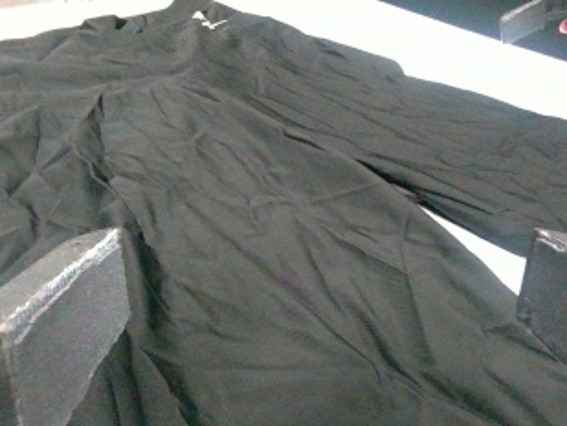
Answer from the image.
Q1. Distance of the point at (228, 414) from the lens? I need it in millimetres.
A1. 138

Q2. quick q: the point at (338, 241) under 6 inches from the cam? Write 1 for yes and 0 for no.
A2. 0

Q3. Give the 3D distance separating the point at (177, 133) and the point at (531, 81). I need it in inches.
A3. 14.7

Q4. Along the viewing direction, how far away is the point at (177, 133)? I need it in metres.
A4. 0.253

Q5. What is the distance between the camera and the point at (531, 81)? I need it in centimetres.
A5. 41.1

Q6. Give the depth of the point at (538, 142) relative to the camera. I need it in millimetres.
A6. 313

